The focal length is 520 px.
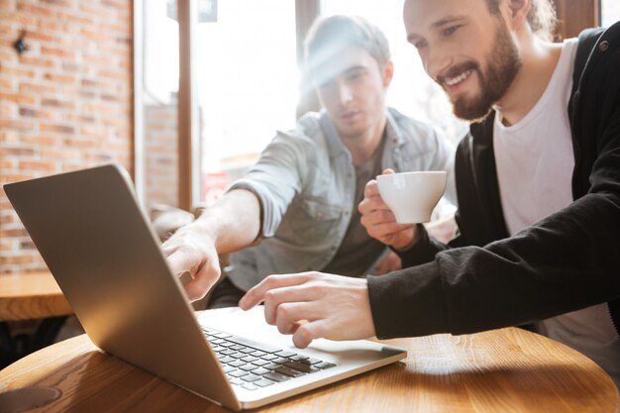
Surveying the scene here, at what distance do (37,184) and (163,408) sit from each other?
0.90ft

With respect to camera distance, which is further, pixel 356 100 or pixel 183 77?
pixel 183 77

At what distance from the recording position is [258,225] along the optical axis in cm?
144

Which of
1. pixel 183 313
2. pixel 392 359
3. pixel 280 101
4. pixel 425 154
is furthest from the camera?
pixel 280 101

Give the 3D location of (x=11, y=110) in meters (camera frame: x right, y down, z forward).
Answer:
(-1.79, -0.58, 3.14)

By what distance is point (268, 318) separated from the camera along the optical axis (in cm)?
70

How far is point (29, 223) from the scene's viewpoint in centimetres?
66

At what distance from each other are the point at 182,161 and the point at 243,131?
469 mm

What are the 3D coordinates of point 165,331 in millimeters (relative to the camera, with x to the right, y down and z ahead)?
(-143, 124, 521)

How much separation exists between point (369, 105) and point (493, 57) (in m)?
0.73

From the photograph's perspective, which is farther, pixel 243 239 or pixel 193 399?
pixel 243 239

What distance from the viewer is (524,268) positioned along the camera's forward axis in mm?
664

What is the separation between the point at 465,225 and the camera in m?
1.44

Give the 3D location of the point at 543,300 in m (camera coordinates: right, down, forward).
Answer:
(0.30, 0.12, 0.67)

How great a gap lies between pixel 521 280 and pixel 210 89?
3.12 meters

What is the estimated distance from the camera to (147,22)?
376cm

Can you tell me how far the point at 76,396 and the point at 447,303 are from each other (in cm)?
44

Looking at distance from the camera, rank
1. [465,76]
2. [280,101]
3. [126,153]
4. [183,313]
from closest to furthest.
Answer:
1. [183,313]
2. [465,76]
3. [280,101]
4. [126,153]

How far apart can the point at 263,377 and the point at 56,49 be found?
131 inches

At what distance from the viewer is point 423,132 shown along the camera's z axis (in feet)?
6.39

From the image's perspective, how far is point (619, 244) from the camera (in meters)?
0.72

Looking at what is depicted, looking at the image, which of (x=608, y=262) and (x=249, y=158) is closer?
(x=608, y=262)

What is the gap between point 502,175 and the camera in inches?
52.9
